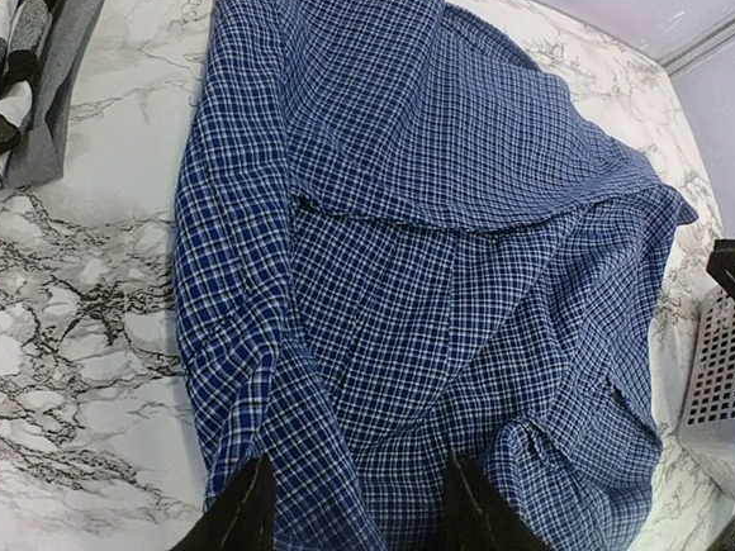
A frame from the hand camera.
In image terms, to be aligned with the gripper, the plaid cloth seen at <421, 253> must travel to the left.
Horizontally in the image, the basket seen at <700, 433> is, relative to the plaid cloth seen at <421, 253>, to the right.
The vertical direction in the picture that takes the basket seen at <700, 433> to the plaid cloth seen at <421, 253> is up.
